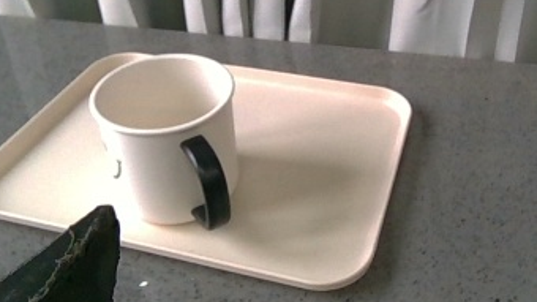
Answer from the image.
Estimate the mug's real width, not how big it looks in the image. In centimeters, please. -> about 8.4 cm
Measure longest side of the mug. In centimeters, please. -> about 11.9 cm
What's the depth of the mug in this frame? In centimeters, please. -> about 46.7 cm
